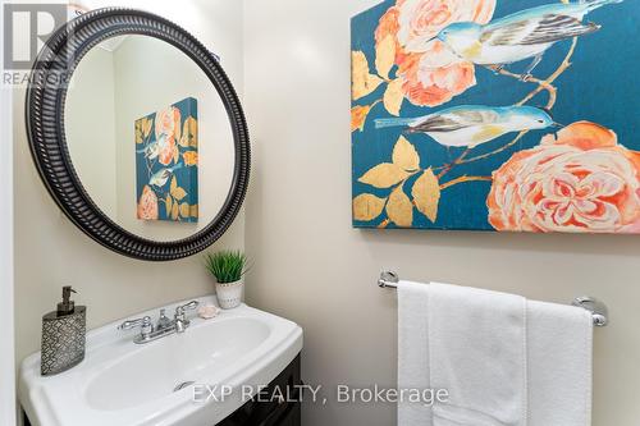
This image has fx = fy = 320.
Seen from the camera, the white towel at pixel (412,352) lies at a depth of 76.5 centimetres.
The depth of the dark ornate mirror frame is 70.9 centimetres.
The chrome towel bar appears at a camera distance of 65.8 centimetres.
The 3D distance between the white towel at pixel (412,352) and the mosaic tile soap dispenser at pixel (63,335) comes to 77.9 centimetres.
The estimated distance from the chrome towel bar at pixel (580,302) to the oval wall mirror at pixel (137,134) is 110.4 centimetres.
